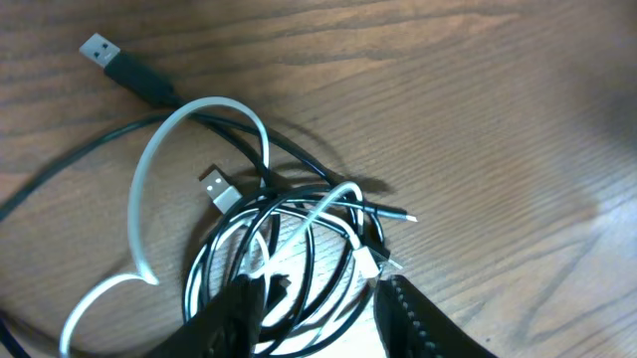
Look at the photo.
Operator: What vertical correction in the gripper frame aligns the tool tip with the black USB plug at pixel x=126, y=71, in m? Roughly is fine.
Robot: The gripper should go 0.05 meters up.
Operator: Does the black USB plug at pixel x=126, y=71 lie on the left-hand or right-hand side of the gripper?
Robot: left
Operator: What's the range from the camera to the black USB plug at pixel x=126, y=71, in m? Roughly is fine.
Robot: I'd say 0.15 meters.
